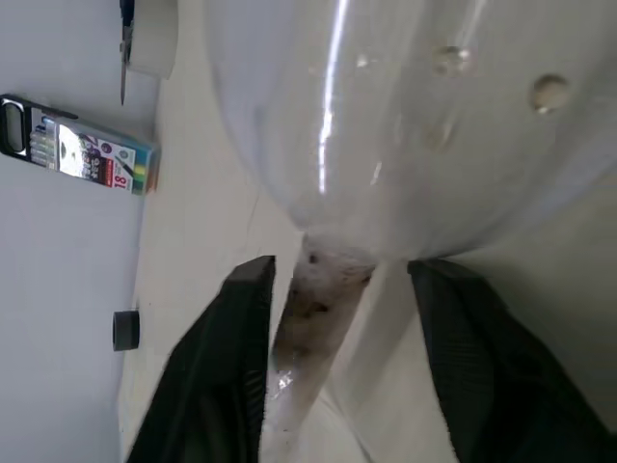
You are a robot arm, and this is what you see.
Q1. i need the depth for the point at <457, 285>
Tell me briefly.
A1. About 3.1 inches from the camera.

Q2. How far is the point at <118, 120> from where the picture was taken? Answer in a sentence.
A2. It's about 20.5 inches away.

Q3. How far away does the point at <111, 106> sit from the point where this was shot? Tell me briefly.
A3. Depth: 20.1 inches.

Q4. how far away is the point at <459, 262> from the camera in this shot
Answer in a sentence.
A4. The depth is 3.5 inches.

